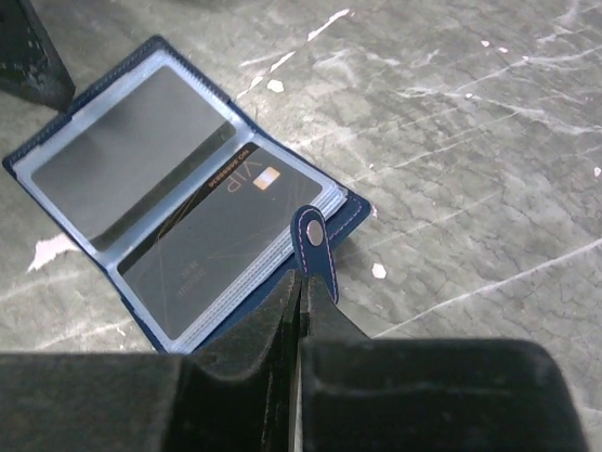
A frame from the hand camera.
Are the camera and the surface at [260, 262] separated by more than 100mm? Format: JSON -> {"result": true}
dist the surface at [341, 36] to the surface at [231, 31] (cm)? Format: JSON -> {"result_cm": 6}
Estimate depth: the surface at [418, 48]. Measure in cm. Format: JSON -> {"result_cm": 24}
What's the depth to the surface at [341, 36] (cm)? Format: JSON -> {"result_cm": 24}
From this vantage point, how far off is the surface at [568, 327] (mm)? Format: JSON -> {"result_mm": 200}
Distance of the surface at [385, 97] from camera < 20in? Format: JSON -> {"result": true}
